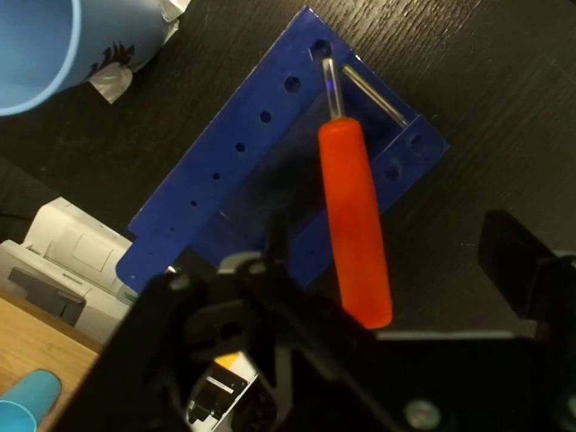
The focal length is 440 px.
**When you look at this photo, can you tell me which of the two, the spot at pixel (54, 111) or the spot at pixel (12, 210), is positioned farther away from the camera that took it?**
spot at pixel (12, 210)

**Check if the spot at pixel (51, 269) is closer to camera than the spot at pixel (561, 39). Write 1 for yes and 0 for no.**
0

**Tell me if the spot at pixel (88, 160) is nearer to the camera than 20 cm. Write 1 for yes and 0 for no.**
0

**Between the spot at pixel (306, 20) and the spot at pixel (155, 261), what's closest to the camera?**
spot at pixel (306, 20)

**Checking: how far is the spot at pixel (155, 261) from the spot at pixel (561, 39) in centimeters? Digits only.**
29.1

**How far is the spot at pixel (51, 269) located from the spot at pixel (54, 111) in centimeters? Digits only.**
109.3

**Between the spot at pixel (12, 210) and the spot at pixel (88, 160), what's the distance in centimeters? Digits only.**
138.6

